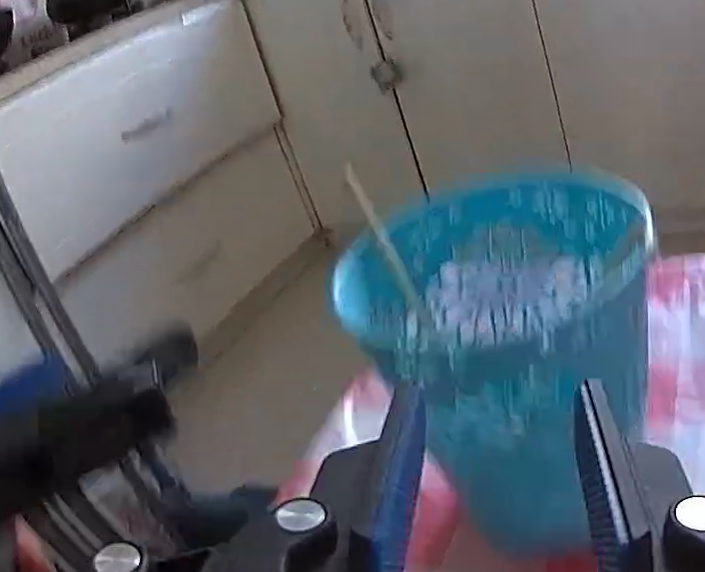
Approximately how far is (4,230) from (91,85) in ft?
2.120

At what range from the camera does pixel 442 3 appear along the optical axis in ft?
3.715

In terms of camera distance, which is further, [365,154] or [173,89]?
[365,154]

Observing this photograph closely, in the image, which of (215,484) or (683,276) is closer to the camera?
(683,276)

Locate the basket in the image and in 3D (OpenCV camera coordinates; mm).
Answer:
(502,341), at (48, 18, 195)

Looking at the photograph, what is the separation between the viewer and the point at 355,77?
1345mm

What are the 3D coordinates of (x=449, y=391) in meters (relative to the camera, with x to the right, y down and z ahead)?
(0.034, 0.038, 0.218)

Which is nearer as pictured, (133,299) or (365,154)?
(133,299)

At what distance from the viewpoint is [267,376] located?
1.323 metres

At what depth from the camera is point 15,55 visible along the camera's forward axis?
144.2cm

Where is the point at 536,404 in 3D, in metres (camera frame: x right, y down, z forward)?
(0.065, 0.044, 0.212)

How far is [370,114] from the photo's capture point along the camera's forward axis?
4.548 feet

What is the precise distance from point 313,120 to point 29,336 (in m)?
0.846

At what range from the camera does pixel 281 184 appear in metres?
1.583

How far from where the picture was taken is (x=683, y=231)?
113.5 centimetres

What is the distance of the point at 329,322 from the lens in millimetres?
1411

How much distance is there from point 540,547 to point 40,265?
21.38 inches

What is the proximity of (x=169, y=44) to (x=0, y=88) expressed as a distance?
408mm
